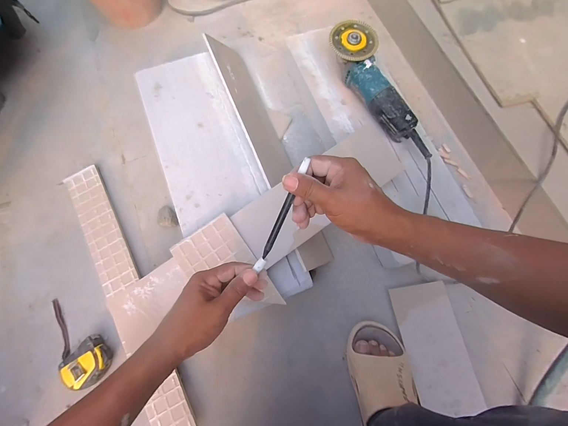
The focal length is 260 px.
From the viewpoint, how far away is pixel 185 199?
1.690 feet

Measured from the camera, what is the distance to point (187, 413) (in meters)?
0.46

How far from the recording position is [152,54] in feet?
2.40

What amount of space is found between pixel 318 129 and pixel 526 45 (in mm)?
504

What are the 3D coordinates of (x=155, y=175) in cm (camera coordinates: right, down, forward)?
(-30.5, -8.8, 61.8)

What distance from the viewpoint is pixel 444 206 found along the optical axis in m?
0.51

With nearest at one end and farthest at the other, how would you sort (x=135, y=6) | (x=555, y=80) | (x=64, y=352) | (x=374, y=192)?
1. (x=374, y=192)
2. (x=64, y=352)
3. (x=555, y=80)
4. (x=135, y=6)

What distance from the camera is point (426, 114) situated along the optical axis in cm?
65.0

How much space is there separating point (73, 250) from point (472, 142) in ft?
3.04

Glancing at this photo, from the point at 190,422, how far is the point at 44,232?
0.48m

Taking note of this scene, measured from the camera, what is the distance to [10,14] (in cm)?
62.9

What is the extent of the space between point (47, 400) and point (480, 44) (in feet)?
3.82

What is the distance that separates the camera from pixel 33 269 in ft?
1.74

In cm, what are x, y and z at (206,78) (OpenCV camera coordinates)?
(-18.0, -31.4, 60.5)

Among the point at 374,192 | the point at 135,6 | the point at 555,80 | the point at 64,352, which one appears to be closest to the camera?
the point at 374,192

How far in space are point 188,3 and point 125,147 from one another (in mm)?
460

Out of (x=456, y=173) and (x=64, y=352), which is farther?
(x=456, y=173)

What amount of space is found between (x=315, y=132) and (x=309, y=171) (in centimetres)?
38.0

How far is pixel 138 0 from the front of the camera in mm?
674

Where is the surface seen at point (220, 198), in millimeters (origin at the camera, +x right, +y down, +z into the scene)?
(-127, -30, 517)

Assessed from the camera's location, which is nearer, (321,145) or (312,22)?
(321,145)

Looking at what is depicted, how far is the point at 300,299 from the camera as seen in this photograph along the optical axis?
21.47 inches

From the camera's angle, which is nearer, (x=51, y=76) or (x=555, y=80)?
(x=555, y=80)
